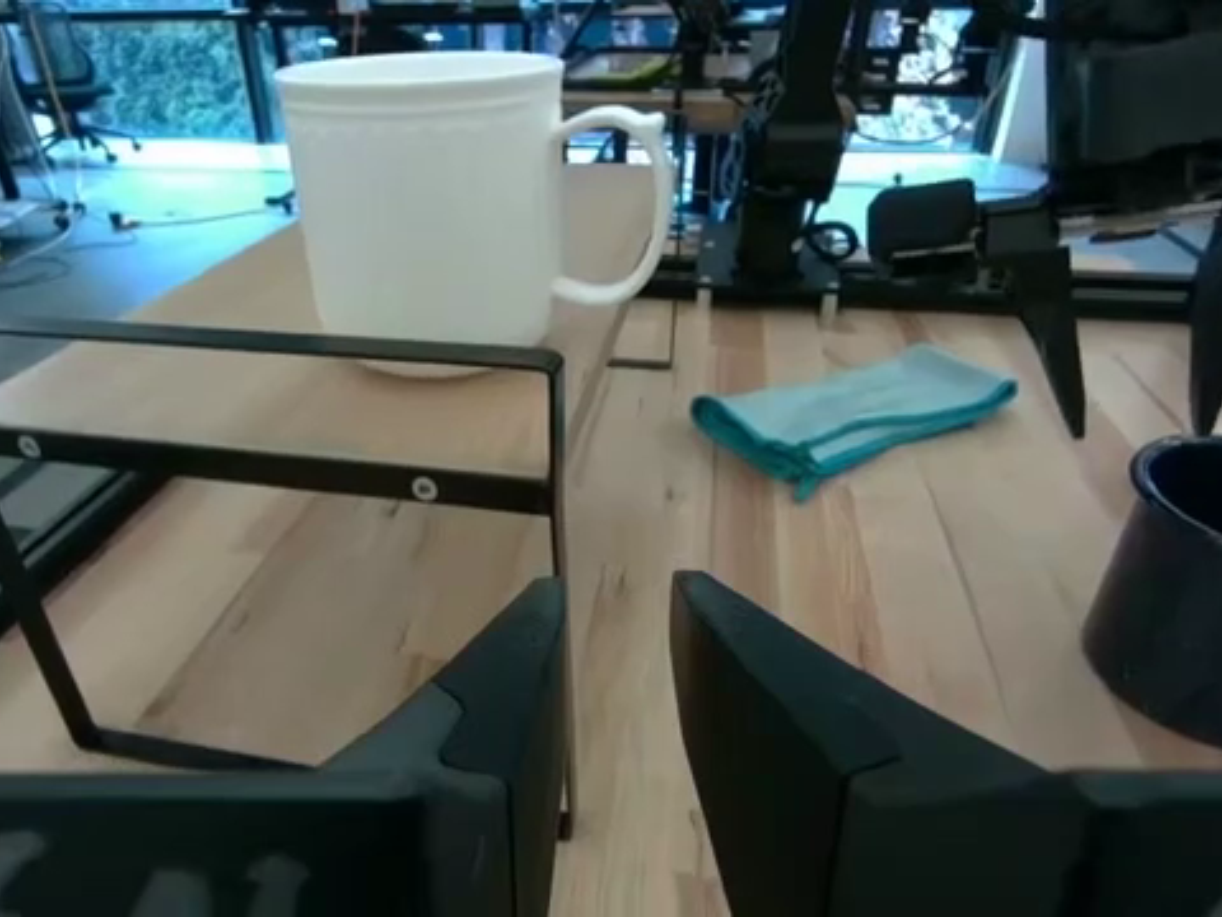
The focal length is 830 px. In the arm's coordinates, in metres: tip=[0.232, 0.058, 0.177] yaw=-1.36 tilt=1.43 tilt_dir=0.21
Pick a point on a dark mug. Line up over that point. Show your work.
Dark mug: at (1218, 612)
Where the gripper would land: below the picture
Gap right in the picture ≈ 0.235 m
Gap up in the picture ≈ 0.150 m
Picture right, in the arm's axes = (cos(yaw), sin(yaw)) = (cos(-1.36), sin(-1.36)) = (0.209, -0.978)
Picture up, in the arm's axes = (-sin(yaw), cos(yaw)) = (0.978, 0.209)
Move = gap right × picture right + gap up × picture up = 0.235 × (0.209, -0.978) + 0.150 × (0.978, 0.209) = (0.196, -0.198) m
Goal = tip + move = (0.232, 0.058) + (0.196, -0.198) = (0.428, -0.140) m
Distance to move = √(0.196² + (-0.198)²) = 0.279 m
Lined up before moving (within 0.02 m)? 0.279 ≥ 0.02, so no
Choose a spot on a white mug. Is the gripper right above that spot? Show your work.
White mug: at (423, 131)
Where the gripper would land: below the picture
Gap right in the picture ≈ -0.040 m
Gap up in the picture ≈ 0.153 m
Picture right, in the arm's axes = (cos(yaw), sin(yaw)) = (cos(-1.36), sin(-1.36)) = (0.209, -0.978)
Picture up, in the arm's axes = (-sin(yaw), cos(yaw)) = (0.978, 0.209)
Move = gap right × picture right + gap up × picture up = -0.040 × (0.209, -0.978) + 0.153 × (0.978, 0.209) = (0.141, 0.071) m
Goal = tip + move = (0.232, 0.058) + (0.141, 0.071) = (0.373, 0.129) m
Distance to move = √(0.141² + 0.071²) = 0.158 m
Lined up (within 0.02 m)? 0.158 ≥ 0.02, so no
